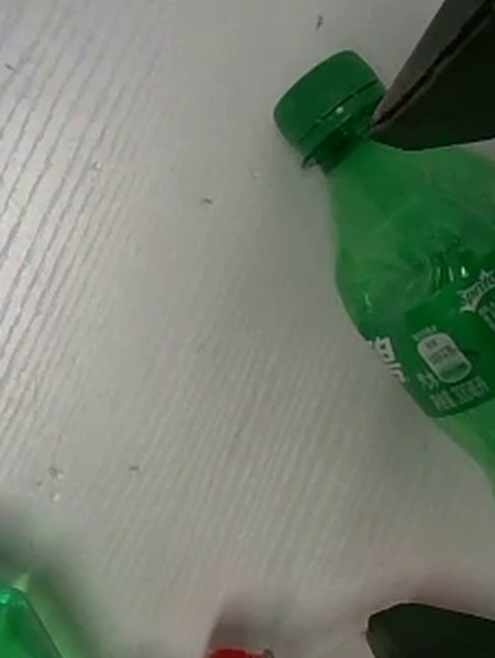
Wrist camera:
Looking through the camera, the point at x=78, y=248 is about 251 mm away.
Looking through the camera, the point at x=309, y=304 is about 261 mm away.
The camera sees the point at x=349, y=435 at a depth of 266 mm.
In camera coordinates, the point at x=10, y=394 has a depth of 252 mm.
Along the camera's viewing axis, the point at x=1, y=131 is 246 mm out.
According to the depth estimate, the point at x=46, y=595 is 259 mm from the camera.
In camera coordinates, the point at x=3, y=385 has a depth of 252 mm.
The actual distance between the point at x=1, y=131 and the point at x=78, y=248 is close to 38 mm.
